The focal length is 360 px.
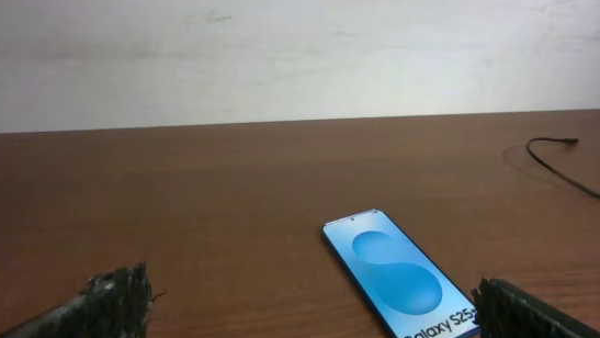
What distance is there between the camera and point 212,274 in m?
0.328

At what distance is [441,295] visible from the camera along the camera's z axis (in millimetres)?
288

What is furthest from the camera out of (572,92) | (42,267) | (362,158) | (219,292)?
(572,92)

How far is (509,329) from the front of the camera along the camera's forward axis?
83mm

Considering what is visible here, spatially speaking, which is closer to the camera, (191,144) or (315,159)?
(315,159)

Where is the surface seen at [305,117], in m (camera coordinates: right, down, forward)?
(0.010, -0.090, 0.630)

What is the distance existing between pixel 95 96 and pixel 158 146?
0.138 m

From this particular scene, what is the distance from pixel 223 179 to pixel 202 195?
0.041 metres

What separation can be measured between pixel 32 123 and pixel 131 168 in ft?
0.759

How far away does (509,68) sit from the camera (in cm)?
61.2

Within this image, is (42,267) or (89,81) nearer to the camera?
(42,267)

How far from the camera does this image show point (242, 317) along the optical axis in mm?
287

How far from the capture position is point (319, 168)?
19.33 inches

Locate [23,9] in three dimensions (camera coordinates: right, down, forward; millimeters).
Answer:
(-381, -221, 510)

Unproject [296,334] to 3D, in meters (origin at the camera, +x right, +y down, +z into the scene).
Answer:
(-0.002, 0.127, 0.273)

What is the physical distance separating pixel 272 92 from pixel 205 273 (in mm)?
355

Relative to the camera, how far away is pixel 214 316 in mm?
289

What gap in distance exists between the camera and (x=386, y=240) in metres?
0.350

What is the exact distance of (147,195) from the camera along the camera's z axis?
1.438 ft

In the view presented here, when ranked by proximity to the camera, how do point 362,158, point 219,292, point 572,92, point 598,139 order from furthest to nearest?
point 572,92, point 598,139, point 362,158, point 219,292

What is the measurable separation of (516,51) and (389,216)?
16.87 inches

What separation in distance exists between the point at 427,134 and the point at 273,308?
0.405 m
